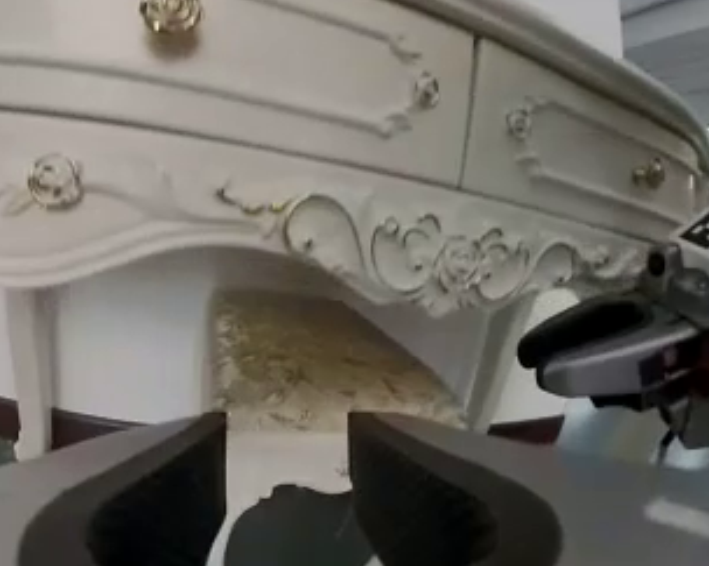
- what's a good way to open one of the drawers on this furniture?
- grip the knob and pull gently
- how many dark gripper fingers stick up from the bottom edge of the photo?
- two
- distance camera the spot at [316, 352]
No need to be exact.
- The camera's distance to the spot at [316, 352] comes out to 39 cm.
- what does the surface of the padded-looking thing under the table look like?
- it's a mottled gold and beige with a leafy, swirly pattern.
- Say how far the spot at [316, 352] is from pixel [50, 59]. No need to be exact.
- Going straight from the spot at [316, 352] to pixel [50, 59] covers 36 cm.
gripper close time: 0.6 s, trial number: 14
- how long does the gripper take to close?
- 0.6 s
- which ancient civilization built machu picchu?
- the inca
